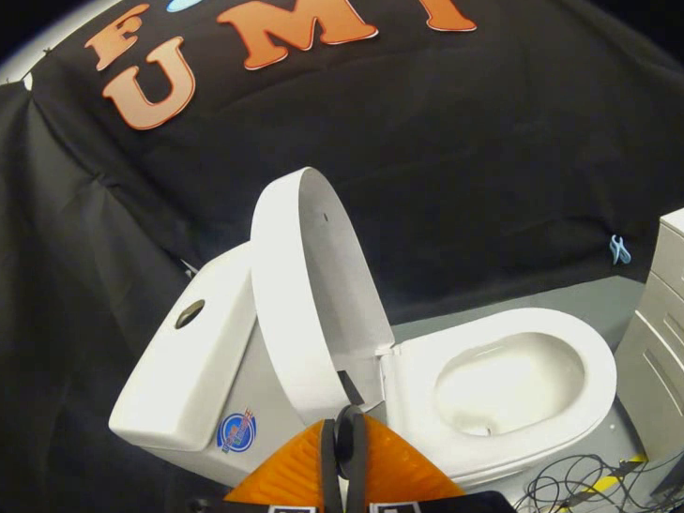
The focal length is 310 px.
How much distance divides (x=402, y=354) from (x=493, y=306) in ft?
3.120

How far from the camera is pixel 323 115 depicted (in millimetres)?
799

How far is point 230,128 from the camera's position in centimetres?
81.8

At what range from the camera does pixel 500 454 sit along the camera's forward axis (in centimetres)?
28.4

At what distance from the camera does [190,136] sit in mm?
824

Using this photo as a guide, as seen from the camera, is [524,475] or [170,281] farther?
[170,281]

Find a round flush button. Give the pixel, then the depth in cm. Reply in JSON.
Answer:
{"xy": [190, 313], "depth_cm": 33.0}

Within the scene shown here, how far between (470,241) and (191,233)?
1035 millimetres

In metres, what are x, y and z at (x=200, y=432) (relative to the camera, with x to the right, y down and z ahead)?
(-0.115, 0.155, 0.186)

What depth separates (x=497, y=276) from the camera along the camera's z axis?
117.6cm

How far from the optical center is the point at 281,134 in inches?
32.90

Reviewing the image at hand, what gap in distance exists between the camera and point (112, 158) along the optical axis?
822mm

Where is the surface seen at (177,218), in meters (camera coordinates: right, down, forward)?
(-0.600, -0.183, 1.016)

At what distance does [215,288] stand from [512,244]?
1.082m

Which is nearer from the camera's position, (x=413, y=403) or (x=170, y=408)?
(x=170, y=408)

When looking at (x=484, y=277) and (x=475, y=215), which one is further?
(x=484, y=277)

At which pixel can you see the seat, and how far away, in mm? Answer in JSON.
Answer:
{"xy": [598, 377], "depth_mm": 313}

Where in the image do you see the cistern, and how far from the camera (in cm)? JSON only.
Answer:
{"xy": [194, 363], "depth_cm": 23.2}

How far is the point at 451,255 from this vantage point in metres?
1.112

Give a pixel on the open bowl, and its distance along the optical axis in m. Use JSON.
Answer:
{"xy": [509, 383], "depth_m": 0.457}

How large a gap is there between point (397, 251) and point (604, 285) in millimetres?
1081
